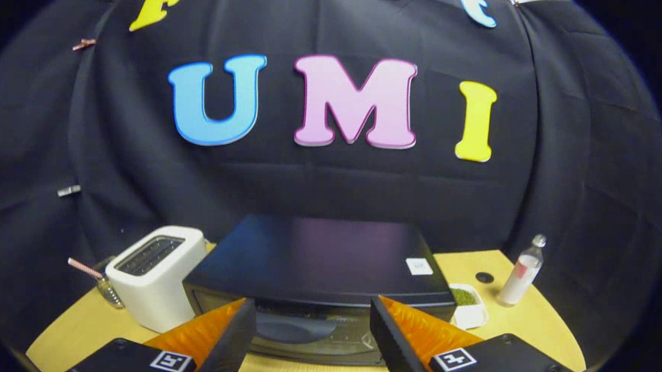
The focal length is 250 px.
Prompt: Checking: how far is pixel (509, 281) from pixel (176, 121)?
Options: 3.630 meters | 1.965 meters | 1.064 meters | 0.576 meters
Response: 1.064 meters

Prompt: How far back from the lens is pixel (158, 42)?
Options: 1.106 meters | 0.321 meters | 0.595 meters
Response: 0.595 meters

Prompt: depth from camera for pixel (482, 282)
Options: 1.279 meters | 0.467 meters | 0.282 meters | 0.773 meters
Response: 0.467 meters

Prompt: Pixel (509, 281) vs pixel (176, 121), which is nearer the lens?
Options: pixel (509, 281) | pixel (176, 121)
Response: pixel (509, 281)

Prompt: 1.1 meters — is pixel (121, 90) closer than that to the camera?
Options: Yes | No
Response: Yes

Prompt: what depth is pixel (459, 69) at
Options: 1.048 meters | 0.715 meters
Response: 0.715 meters

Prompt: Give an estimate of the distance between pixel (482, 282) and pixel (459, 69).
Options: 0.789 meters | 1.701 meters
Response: 0.789 meters

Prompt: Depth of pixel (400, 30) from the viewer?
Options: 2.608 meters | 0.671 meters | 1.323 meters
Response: 0.671 meters

